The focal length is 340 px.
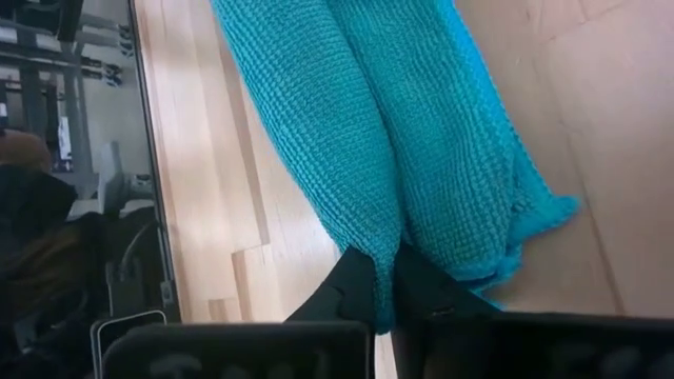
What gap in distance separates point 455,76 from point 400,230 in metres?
0.050

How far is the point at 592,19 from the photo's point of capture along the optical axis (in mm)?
92

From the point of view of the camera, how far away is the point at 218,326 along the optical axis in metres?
0.035

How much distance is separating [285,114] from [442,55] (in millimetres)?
52

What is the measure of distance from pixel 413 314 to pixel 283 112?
69 mm

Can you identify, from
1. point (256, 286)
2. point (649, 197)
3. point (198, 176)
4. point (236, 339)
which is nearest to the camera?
point (236, 339)

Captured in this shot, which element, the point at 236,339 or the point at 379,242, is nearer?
the point at 236,339

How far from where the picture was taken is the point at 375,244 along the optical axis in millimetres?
94

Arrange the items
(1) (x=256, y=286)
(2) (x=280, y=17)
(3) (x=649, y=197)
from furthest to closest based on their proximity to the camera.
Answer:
1. (1) (x=256, y=286)
2. (2) (x=280, y=17)
3. (3) (x=649, y=197)

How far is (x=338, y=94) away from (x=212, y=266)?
0.173 m

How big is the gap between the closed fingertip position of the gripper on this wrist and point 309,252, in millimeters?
62

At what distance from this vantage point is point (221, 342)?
0.035 m

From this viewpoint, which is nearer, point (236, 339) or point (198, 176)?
point (236, 339)

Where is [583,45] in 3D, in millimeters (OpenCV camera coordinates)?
(69, -40, 94)

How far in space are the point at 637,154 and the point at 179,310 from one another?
0.293 meters

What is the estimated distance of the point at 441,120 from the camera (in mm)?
106

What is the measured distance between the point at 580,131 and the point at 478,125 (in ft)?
0.091

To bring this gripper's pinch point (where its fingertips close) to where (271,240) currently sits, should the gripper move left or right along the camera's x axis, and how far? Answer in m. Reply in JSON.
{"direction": "left", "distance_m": 0.047}

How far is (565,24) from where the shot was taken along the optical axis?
0.320ft

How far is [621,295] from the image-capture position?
85mm

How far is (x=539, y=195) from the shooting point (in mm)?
96

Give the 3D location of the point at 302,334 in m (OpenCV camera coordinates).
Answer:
(-0.004, 0.015, 0.035)

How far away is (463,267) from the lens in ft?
0.322

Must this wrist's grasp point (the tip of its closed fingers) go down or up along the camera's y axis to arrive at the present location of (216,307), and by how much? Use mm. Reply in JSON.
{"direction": "down", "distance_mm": 60}

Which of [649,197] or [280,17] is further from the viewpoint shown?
[280,17]

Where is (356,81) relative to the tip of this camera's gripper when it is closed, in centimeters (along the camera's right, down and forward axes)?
(-0.5, -5.4, 0.1)

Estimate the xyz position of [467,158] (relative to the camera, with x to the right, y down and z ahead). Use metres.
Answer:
(0.037, -0.009, 0.099)
